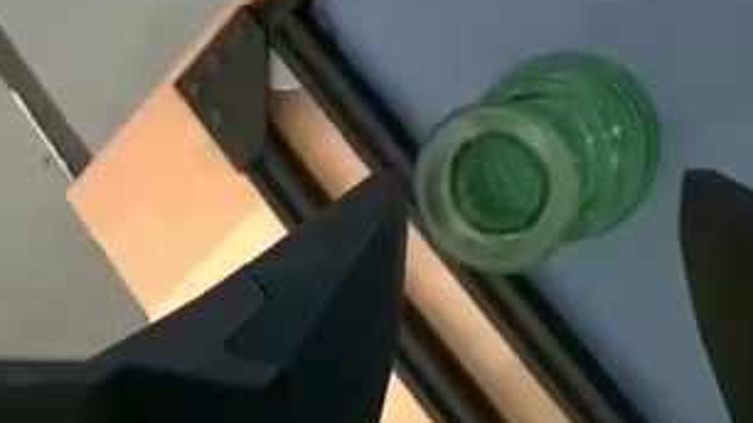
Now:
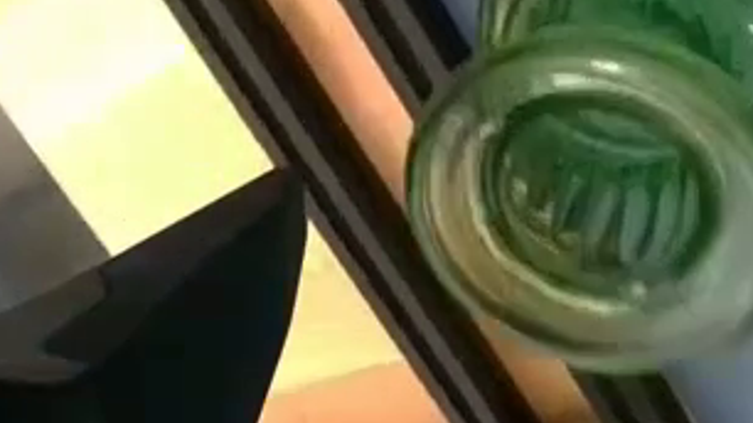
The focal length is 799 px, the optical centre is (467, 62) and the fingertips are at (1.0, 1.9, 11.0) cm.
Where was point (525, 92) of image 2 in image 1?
[462, 142]
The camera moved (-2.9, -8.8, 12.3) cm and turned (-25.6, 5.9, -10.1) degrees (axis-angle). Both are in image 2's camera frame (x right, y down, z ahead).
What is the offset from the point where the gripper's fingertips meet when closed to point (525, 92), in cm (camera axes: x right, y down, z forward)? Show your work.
Same point in image 1: (462, 142)
Lens distortion: small
With the camera's turn undone = (462, 142) rotated by (25.6, -5.9, 10.1) degrees = (394, -236)
Disparity in y = -236 − 92 = -328 px
Pixels from centre = -236 − 62 = -298 px
Depth = (focal length × move down − pixels from centre × move ahead) / disparity = (799 × (-8.8) − (-298) × 12.3) / (-328) = (-7031.2 − (-3665.4)) / (-328) = -3365.8 / (-328) = 10.3 cm
Right of the camera = (x − centre x) × depth / focal length = (525 − 467) × 10.3 / 799 = 0.7 cm
Down from the camera = (y − centre y) × depth / focal length = (92 − 62) × 10.3 / 799 = 0.4 cm
Offset = (right, down, depth) − fingertips = (0.7, 0.4, 10.3) − (1.0, 1.9, 11.0) = (-0.3, -1.5, -0.7) cm
Between the fingers? maybe
